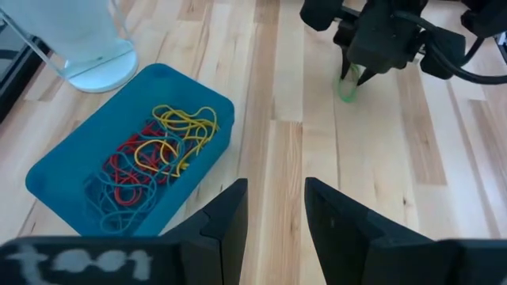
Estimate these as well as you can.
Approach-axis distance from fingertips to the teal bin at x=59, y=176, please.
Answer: 138 mm
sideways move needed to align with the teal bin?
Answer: 214 mm left
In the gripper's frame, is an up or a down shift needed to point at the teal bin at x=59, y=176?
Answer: down
